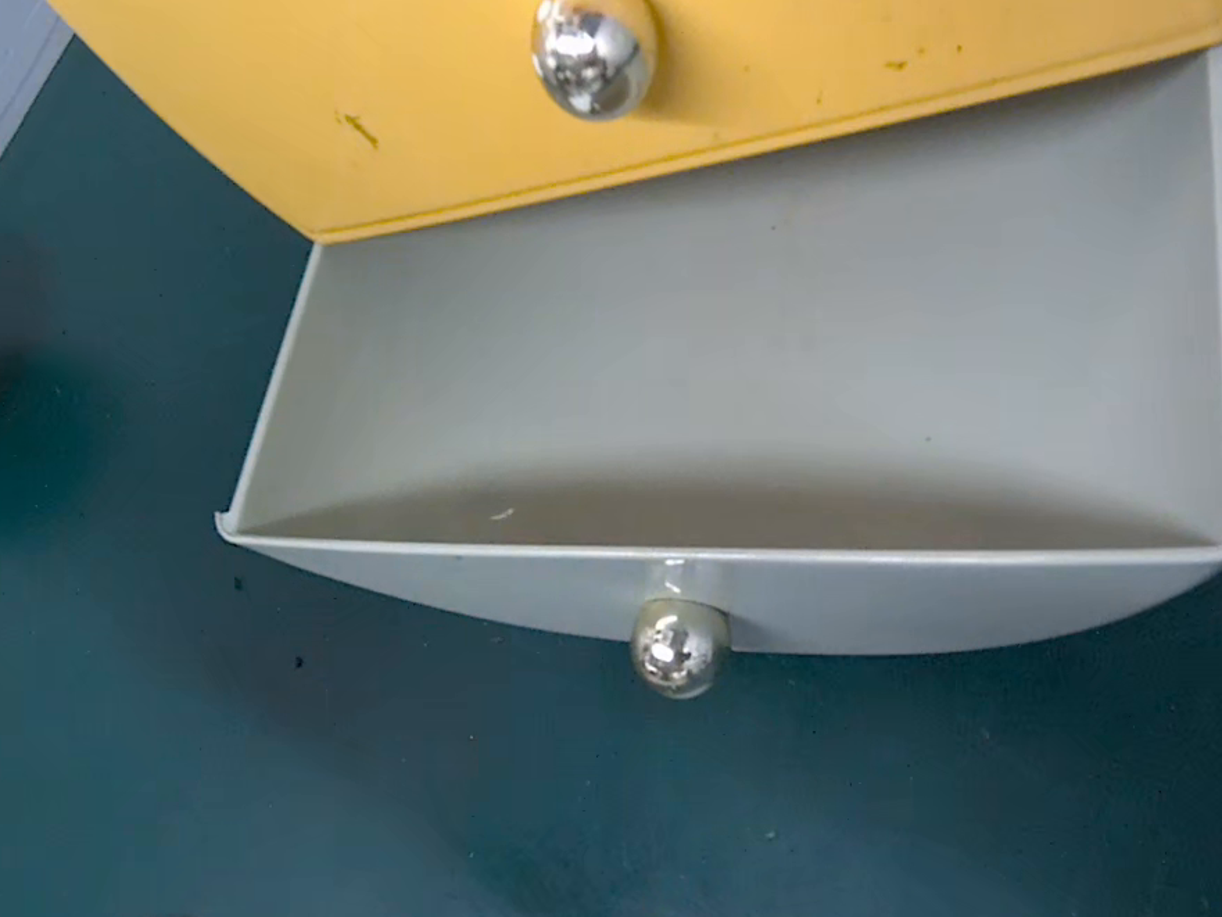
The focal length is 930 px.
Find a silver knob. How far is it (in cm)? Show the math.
Pixel: (594, 15)
Opposite edges: (533, 45), (658, 45)
Span in the image = 658 - 533 = 125 px
True span ~ 2.2 cm
Distance from the camera = focal length * true span / span in the image = 930 * 2.2 / 125 = 16.4 cm
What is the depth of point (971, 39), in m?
0.17
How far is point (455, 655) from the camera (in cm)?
31.0
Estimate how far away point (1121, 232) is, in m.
0.19
